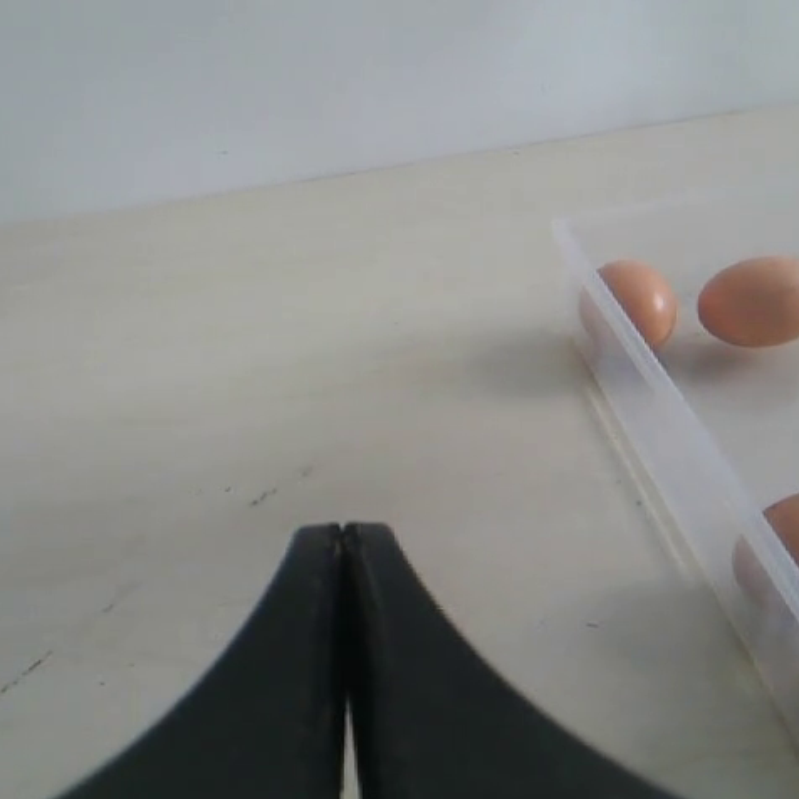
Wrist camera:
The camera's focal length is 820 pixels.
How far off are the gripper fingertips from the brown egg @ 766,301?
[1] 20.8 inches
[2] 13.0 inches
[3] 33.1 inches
2
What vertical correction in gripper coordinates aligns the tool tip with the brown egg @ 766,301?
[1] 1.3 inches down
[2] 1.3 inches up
1
